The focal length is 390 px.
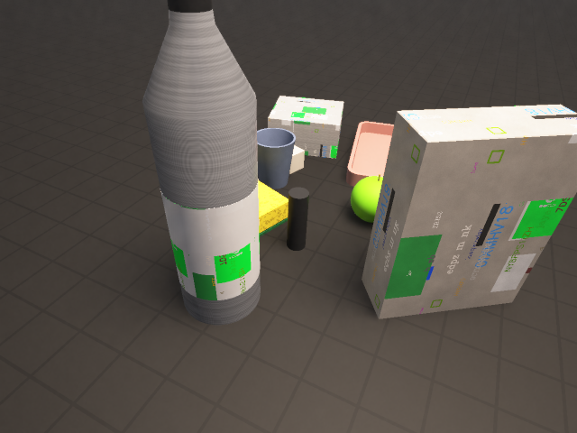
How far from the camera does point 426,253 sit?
0.371m

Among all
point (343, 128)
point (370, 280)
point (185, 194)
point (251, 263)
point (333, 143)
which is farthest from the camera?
point (343, 128)

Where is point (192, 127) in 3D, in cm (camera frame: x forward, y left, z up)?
(27.5, 6.8, 6.3)

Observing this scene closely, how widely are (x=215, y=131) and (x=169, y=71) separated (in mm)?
51

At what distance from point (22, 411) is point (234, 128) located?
0.307 meters

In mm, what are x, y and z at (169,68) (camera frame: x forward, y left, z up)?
(268, 83, 103)

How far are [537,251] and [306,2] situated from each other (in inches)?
79.36

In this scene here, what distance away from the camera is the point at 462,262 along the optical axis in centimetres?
38.9

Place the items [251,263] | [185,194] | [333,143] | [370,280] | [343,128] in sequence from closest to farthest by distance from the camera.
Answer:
[185,194]
[251,263]
[370,280]
[333,143]
[343,128]

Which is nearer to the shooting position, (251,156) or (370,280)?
(251,156)

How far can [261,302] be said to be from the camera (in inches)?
17.28

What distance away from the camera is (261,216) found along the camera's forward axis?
0.509 m

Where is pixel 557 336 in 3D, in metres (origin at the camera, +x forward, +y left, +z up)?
(0.415, -0.290, -0.129)

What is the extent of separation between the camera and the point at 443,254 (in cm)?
37.7

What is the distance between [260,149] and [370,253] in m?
0.243

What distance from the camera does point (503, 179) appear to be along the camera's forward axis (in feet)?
1.083

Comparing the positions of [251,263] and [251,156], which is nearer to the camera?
[251,156]

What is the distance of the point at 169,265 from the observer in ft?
1.577

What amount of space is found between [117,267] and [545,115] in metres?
0.483

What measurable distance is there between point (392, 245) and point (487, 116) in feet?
0.461

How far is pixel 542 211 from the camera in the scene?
36.3 centimetres

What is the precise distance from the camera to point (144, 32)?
1.421 meters

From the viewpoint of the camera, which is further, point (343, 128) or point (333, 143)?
point (343, 128)
